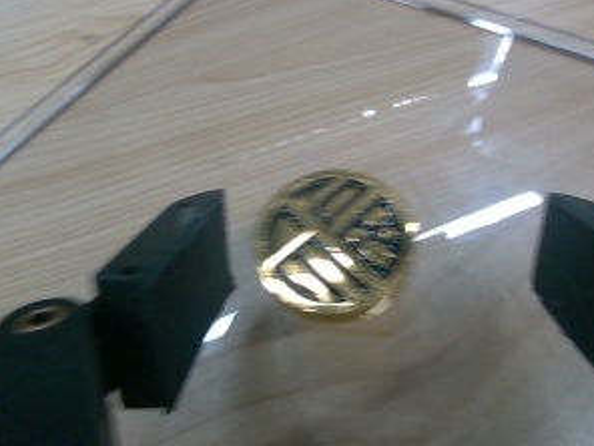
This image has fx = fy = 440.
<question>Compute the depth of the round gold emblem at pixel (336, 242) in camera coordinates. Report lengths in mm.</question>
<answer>roughly 89 mm</answer>
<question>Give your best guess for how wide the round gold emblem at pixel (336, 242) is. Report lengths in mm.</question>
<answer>roughly 31 mm</answer>
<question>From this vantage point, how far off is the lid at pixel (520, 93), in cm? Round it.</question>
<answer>roughly 15 cm</answer>
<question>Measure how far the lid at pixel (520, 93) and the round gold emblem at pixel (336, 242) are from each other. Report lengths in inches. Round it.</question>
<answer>roughly 4 in</answer>
